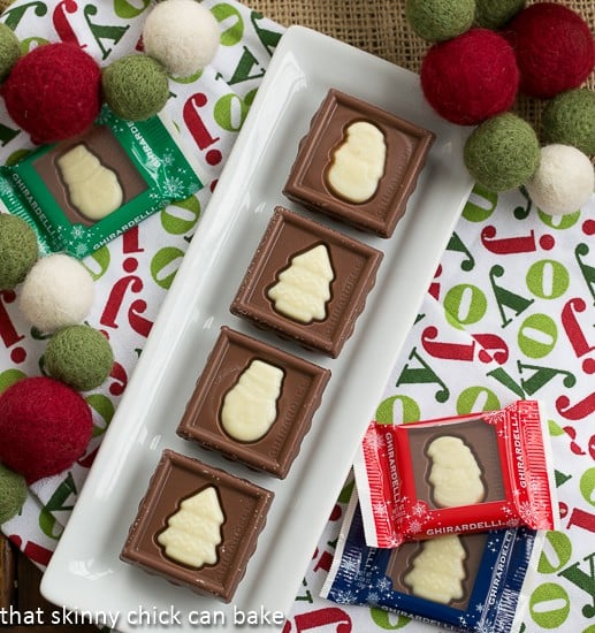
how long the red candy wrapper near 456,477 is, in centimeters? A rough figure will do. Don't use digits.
seven centimetres
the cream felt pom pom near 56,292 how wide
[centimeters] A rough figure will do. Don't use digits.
three centimetres
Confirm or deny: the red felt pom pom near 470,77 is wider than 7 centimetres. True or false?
false
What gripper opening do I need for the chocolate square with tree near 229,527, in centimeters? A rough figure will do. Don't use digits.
four centimetres
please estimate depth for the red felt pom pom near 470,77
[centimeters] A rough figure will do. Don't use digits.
forty-nine centimetres
